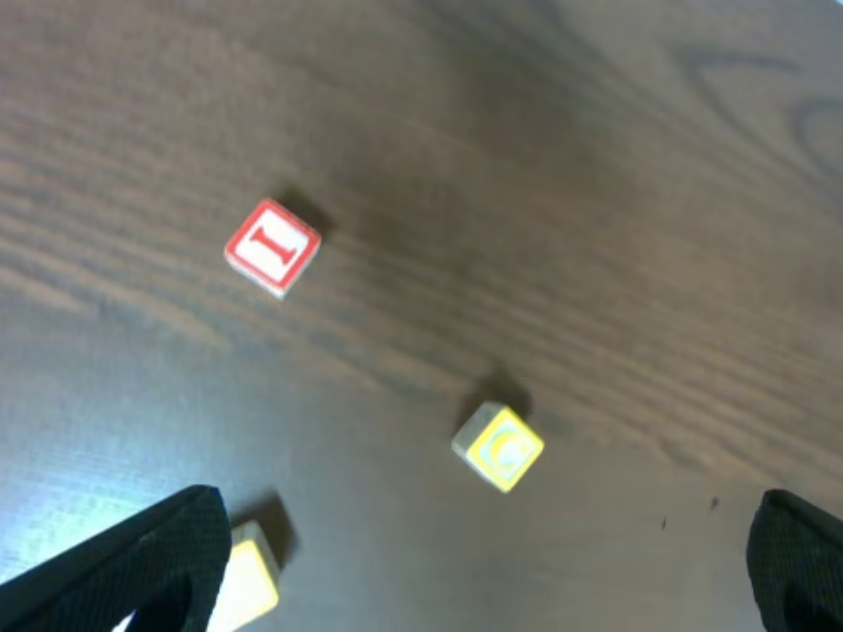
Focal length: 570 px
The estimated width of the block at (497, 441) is 3.7 centimetres.
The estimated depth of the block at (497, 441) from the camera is 27.3 centimetres.
